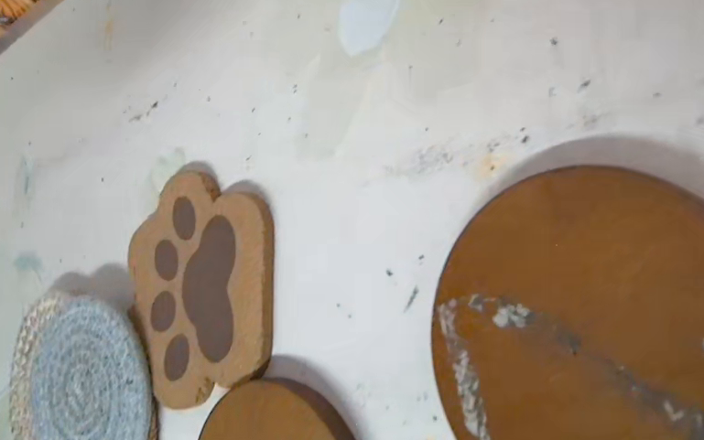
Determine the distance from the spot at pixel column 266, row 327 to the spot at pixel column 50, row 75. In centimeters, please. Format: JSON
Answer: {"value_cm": 31.3}
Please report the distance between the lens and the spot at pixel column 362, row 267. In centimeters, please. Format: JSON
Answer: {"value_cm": 26.6}
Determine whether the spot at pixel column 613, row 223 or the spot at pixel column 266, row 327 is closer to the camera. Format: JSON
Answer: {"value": "spot at pixel column 613, row 223"}
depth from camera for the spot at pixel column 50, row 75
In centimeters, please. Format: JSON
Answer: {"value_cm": 47.8}
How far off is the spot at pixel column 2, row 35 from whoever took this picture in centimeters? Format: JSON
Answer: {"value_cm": 59.4}
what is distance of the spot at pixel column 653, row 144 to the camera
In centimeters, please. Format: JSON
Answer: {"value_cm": 19.5}
